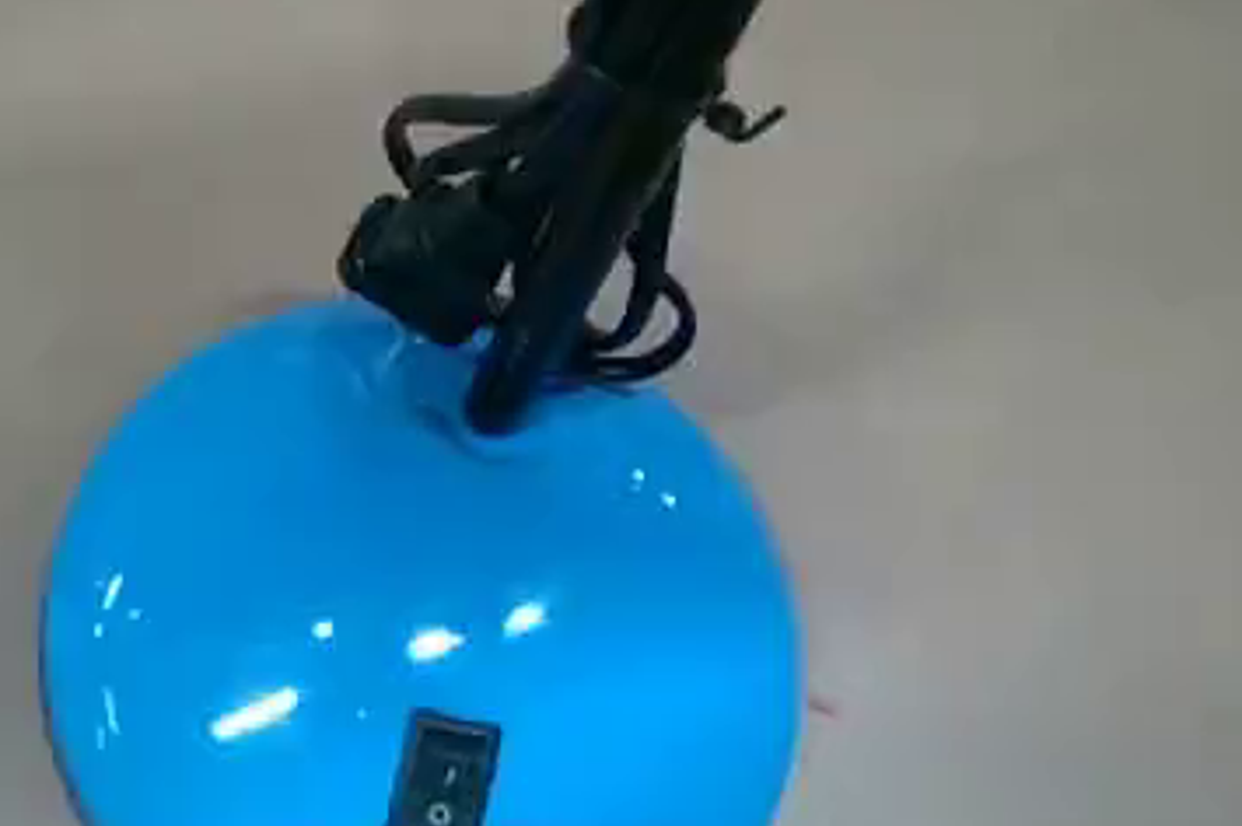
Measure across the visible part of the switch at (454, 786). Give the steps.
True size ≈ 1.5 cm
Edge pixels: (395, 774), (487, 793)
Size in pixels = sqrt((487 - 395)^2 + (793 - 774)^2) = 94 px
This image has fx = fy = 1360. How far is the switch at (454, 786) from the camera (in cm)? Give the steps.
Depth = focal length * true size / size in pixels = 1360 * 1.5 / 94 = 21.7 cm
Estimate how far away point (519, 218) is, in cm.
20.7
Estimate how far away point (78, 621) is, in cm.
23.3
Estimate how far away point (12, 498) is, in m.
0.25
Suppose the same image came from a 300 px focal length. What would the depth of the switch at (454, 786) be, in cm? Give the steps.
Depth = focal length * true size / size in pixels = 300 * 1.5 / 94 = 4.8 cm
